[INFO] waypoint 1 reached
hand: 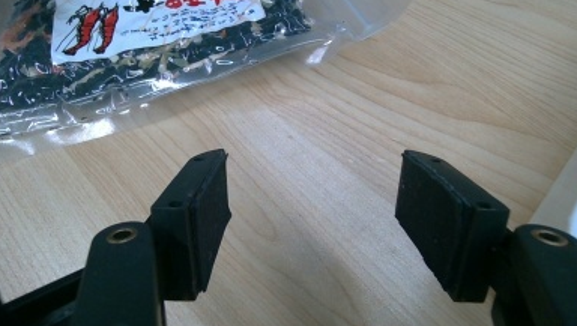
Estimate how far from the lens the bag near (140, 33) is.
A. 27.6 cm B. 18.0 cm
B.
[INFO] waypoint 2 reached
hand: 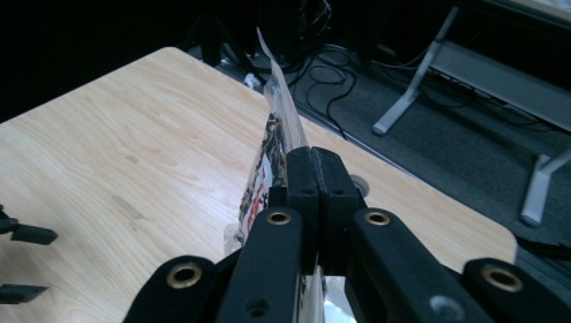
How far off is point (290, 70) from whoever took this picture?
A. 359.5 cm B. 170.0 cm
B.
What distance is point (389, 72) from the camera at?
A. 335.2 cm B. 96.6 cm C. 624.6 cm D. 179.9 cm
D.
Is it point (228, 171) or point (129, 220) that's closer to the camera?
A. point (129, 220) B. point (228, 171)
A.
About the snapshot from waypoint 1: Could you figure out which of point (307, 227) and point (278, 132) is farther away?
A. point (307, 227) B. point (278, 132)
B.
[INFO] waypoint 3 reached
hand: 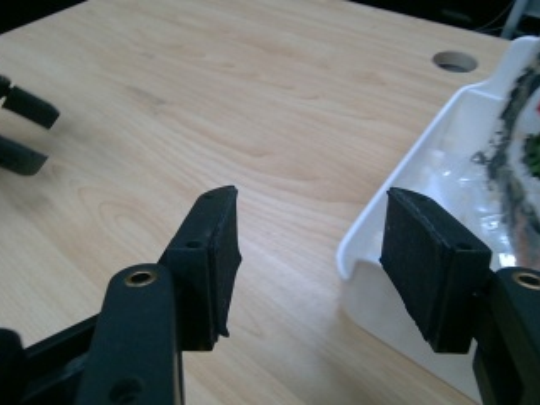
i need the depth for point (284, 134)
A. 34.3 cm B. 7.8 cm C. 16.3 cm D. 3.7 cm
A.
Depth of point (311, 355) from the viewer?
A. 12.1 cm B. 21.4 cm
B.
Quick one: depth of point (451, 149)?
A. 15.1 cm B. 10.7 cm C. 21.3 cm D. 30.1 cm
D.
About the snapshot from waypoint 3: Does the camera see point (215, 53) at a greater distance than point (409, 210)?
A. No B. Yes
B.
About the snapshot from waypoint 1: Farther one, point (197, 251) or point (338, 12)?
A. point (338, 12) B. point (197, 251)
A.
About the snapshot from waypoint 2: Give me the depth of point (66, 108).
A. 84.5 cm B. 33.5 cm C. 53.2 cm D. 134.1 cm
C.
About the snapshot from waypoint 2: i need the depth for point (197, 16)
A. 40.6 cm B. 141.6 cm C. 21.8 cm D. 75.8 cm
B.
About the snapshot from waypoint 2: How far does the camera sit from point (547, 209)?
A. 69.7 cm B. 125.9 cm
B.
